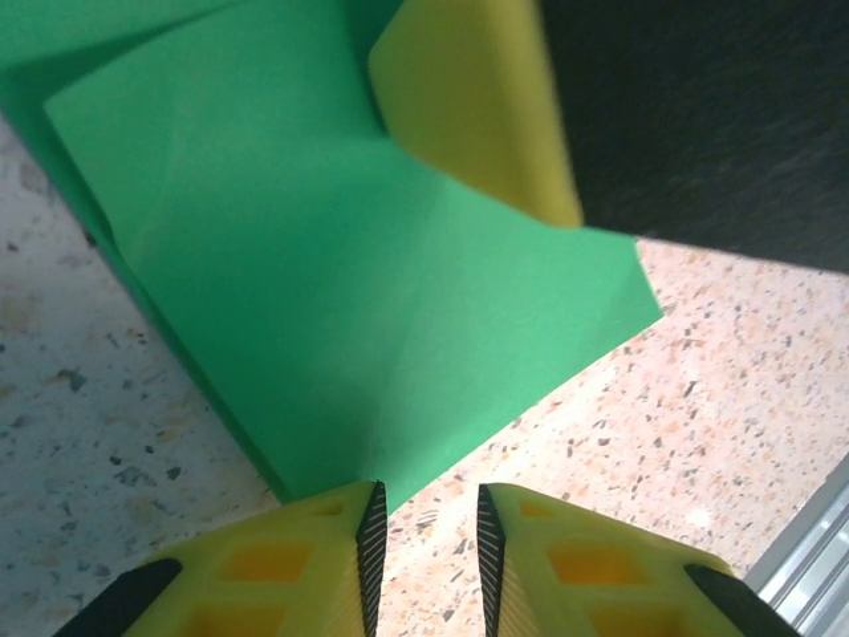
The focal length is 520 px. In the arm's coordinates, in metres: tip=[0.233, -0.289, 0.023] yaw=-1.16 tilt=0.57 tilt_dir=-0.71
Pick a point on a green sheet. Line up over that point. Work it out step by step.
Green sheet: pixel (366, 315)
Going straight down, the gripper lands at: (399, 474)
Error right in the picture ≈ -0.006 m
Error up in the picture ≈ 0.034 m
Picture right, in the arm's axes = (cos(yaw), sin(yaw)) = (cos(-1.16), sin(-1.16)) = (0.399, -0.917)
Picture up, in the arm's axes = (-sin(yaw), cos(yaw)) = (0.917, 0.399)
Move = error right · picture right + error up · picture up = -0.006 · (0.399, -0.917) + 0.034 · (0.917, 0.399) = (0.029, 0.019) m
Target = tip + move = (0.233, -0.289) + (0.029, 0.019) = (0.262, -0.270) m
Length of the move = √(0.029² + 0.019²) = 0.035 m
Lined up already (within 0.02 m)? 0.035 ≥ 0.02, so no
